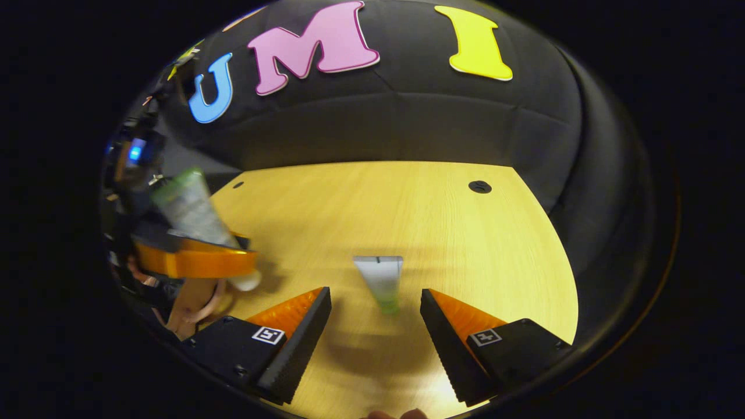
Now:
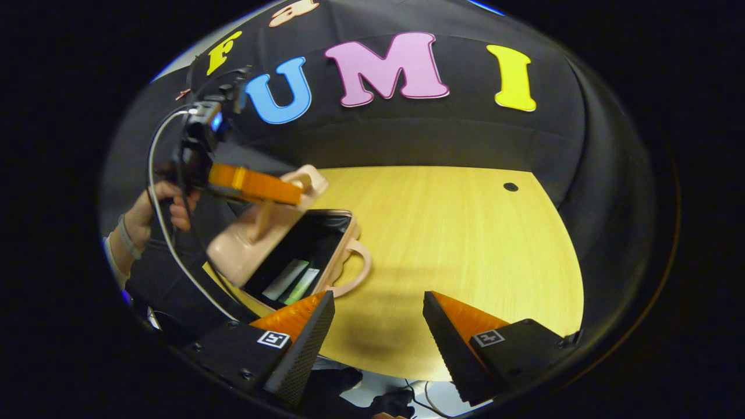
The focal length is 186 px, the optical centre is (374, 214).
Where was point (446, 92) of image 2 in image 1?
[375, 58]
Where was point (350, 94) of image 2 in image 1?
[264, 80]
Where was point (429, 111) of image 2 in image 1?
[356, 86]
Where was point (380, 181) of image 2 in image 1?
[300, 182]
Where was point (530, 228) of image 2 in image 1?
[507, 257]
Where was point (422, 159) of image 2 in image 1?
[356, 153]
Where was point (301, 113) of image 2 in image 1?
[224, 109]
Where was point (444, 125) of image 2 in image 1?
[378, 103]
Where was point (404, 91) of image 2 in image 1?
[321, 65]
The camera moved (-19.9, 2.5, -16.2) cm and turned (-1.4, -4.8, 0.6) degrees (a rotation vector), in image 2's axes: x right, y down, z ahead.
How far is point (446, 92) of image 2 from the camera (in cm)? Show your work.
In image 1: (375, 58)
Lens distortion: too large to triangulate
Depth by eye ~ 42.6 cm
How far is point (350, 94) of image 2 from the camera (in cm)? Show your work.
In image 1: (264, 80)
Lens distortion: too large to triangulate
Depth by eye ~ 50.4 cm
